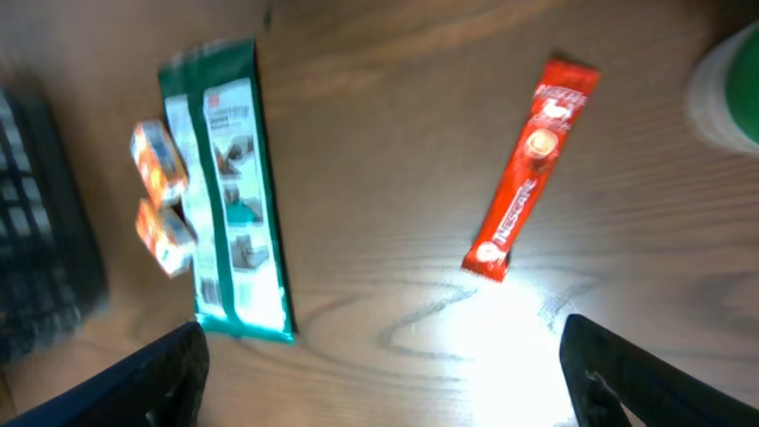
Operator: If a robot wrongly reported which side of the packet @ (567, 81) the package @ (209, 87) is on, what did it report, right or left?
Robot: Right
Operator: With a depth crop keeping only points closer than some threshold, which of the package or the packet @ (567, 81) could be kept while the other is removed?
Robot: The packet
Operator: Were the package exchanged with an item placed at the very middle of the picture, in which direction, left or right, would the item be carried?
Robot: Left
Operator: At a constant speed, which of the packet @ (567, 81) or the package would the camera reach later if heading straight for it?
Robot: The package
